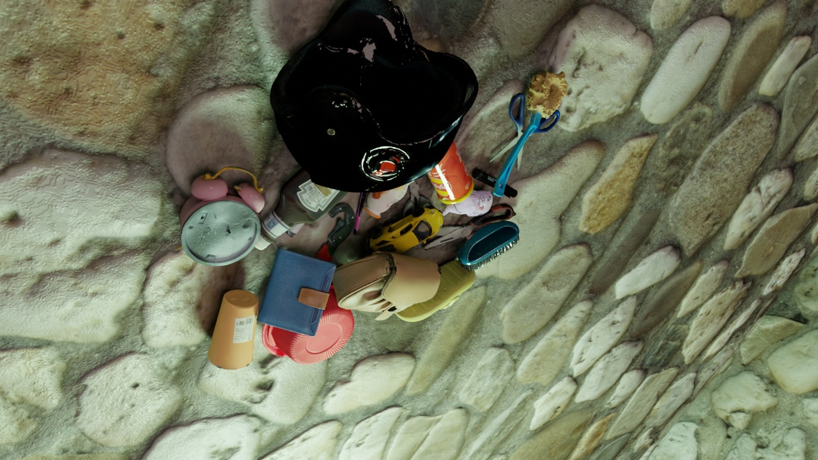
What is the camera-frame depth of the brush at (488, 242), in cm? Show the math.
Edges: (458, 260), (516, 224)
Real span across the line of sight ≈ 13.9 cm
Span in the image = √((516 - 458)² + (260 - 224)²) = 68 px
Focal length ≈ 590 px
Distance = focal length × real span / span in the image = 590 × 13.9 / 68 = 120.6 cm
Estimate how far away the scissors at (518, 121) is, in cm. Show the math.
Edges: (541, 104), (518, 168)
Real span across the line of sight ≈ 13.1 cm
Span in the image = √((541 - 518)² + (168 - 104)²) = 68 px
Distance = focal length × real span / span in the image = 590 × 13.1 / 68 = 113.7 cm
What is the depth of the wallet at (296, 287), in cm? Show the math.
Edges: (307, 256), (286, 330)
Real span across the line of sight ≈ 13.2 cm
Span in the image = √((307 - 286)² + (330 - 256)²) = 77 px
Distance = focal length × real span / span in the image = 590 × 13.2 / 77 = 101.1 cm
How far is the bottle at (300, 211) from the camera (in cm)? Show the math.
Edges: (319, 185), (256, 248)
Real span across the line of sight ≈ 14.4 cm
Span in the image = √((319 - 256)² + (248 - 185)²) = 89 px
Distance = focal length × real span / span in the image = 590 × 14.4 / 89 = 95.5 cm
